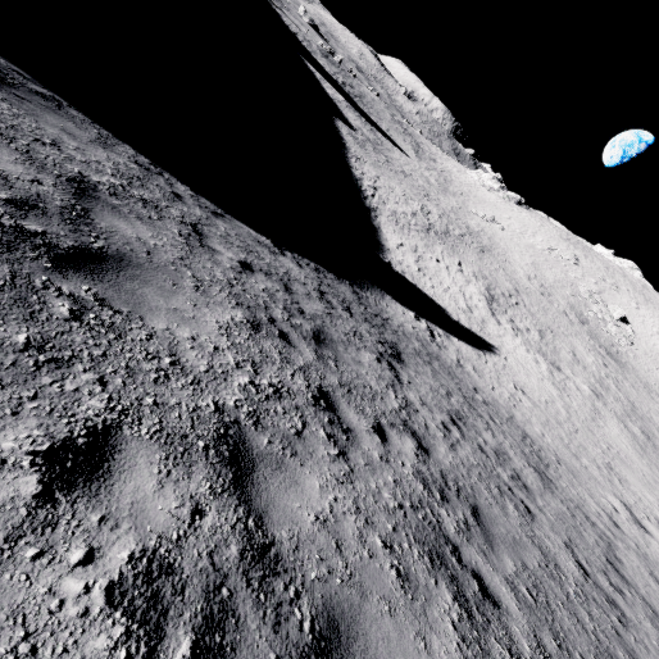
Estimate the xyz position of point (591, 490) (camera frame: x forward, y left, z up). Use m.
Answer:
(12.99, -8.90, -5.46)

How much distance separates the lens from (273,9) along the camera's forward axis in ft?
208

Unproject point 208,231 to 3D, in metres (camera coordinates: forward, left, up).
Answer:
(8.11, 2.27, 1.83)

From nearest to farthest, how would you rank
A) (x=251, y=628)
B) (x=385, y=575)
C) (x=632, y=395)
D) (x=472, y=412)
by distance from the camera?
(x=251, y=628), (x=385, y=575), (x=472, y=412), (x=632, y=395)

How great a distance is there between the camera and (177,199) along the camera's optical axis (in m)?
8.32

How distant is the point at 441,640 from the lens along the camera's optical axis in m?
3.07

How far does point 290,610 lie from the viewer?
245 cm

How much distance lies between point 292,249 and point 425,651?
454 inches

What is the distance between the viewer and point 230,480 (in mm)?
3054

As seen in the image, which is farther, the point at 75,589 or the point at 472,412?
the point at 472,412

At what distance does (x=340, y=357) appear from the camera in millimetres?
7608

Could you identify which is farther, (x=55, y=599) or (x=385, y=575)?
(x=385, y=575)

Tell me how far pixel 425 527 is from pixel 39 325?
409cm

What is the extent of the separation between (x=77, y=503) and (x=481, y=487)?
6.40m

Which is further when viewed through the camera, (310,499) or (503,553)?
(503,553)

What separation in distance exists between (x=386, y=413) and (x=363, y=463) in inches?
85.6

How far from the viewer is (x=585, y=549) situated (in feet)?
25.5

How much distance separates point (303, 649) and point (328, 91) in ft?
209

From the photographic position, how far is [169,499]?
258cm

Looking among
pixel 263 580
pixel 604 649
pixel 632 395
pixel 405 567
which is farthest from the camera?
pixel 632 395

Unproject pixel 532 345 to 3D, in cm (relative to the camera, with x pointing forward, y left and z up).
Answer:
(2851, -1461, -119)

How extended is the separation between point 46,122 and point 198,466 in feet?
20.1

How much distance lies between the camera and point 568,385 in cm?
2536
